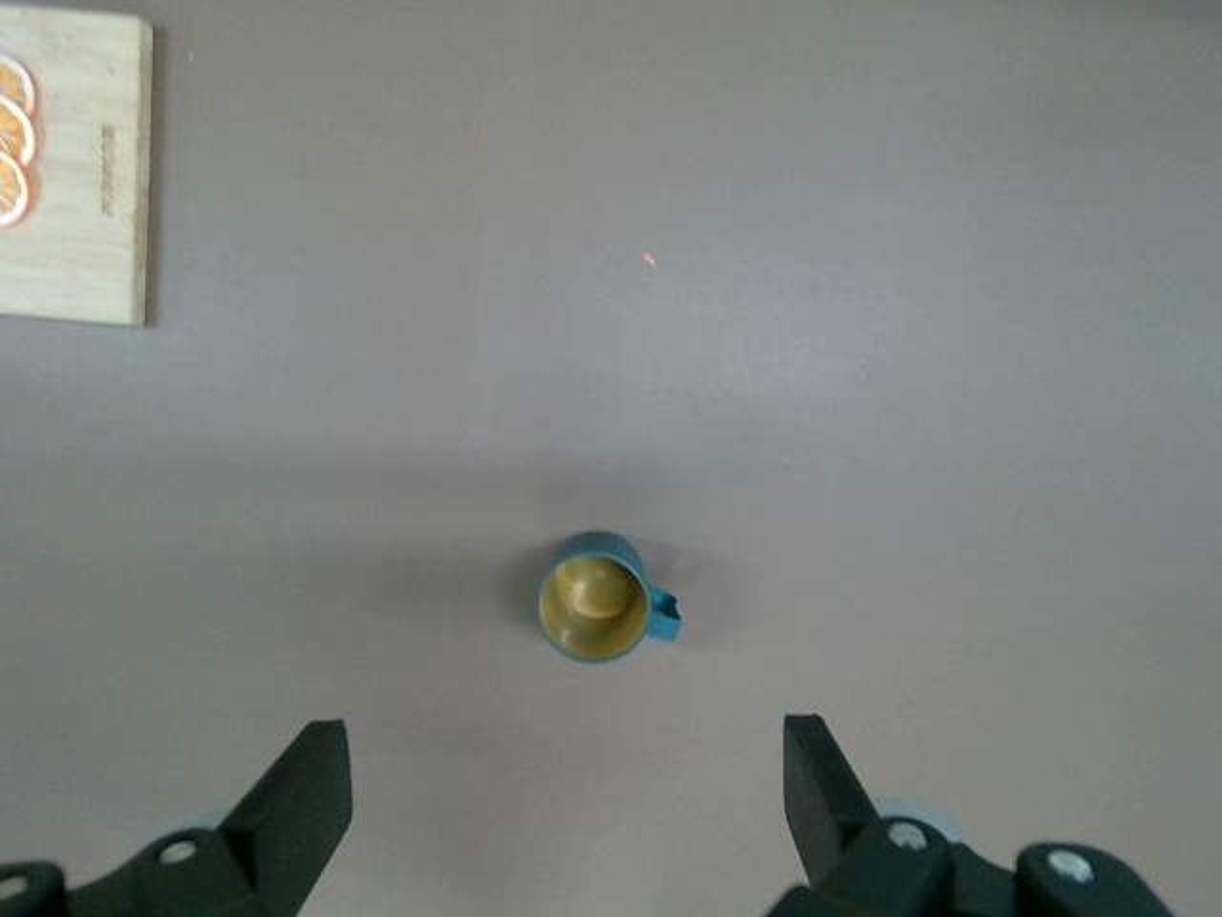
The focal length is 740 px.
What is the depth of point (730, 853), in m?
0.636
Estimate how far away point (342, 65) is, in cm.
59.1
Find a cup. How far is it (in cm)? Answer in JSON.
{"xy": [600, 606], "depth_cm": 61.7}
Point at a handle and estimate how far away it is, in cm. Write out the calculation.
Location: (663, 606)
Endpoints: (663, 638), (665, 593)
Span in pixels = √((665 - 663)² + (638 - 593)²) = 45 px
Actual span ≈ 3.6 cm
Distance from the camera = focal length · actual span / span in pixels = 740 · 3.6 / 45 = 59.2 cm
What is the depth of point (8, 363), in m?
0.619
